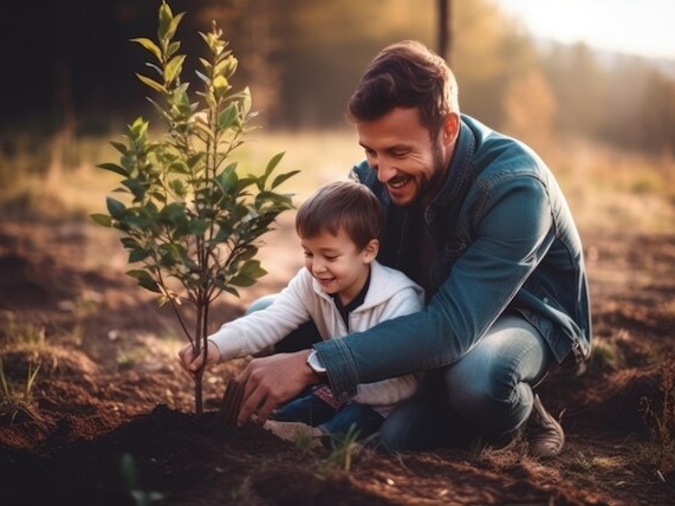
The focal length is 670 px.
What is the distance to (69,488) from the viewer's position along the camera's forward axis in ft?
6.90

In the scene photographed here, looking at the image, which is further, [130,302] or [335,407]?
[130,302]

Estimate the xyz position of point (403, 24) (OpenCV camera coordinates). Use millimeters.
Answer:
(2884, -9963, 29067)

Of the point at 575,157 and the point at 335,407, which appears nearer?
the point at 335,407

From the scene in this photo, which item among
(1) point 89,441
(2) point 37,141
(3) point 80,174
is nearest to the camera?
(1) point 89,441

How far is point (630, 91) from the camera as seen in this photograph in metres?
33.5

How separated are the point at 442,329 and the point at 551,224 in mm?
755

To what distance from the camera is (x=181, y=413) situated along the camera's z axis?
264 cm

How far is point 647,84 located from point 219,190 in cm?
3024

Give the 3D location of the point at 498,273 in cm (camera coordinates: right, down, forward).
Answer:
(63, 8, 260)

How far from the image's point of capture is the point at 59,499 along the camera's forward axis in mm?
2042

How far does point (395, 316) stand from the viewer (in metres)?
2.77

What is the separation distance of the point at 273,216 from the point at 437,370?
1.04m

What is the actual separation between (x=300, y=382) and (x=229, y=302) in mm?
2953

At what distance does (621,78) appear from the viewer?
34048 millimetres

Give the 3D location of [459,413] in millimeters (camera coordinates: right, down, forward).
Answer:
(500, 658, 2739)

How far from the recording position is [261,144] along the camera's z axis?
16769 mm

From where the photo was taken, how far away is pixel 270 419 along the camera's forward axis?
2.85 m

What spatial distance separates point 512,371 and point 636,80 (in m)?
34.9

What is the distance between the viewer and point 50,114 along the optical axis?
70.1 feet

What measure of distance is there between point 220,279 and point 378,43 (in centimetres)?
2865

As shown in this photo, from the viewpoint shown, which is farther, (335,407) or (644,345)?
(644,345)

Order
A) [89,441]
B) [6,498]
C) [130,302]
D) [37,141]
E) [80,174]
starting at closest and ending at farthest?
[6,498]
[89,441]
[130,302]
[80,174]
[37,141]
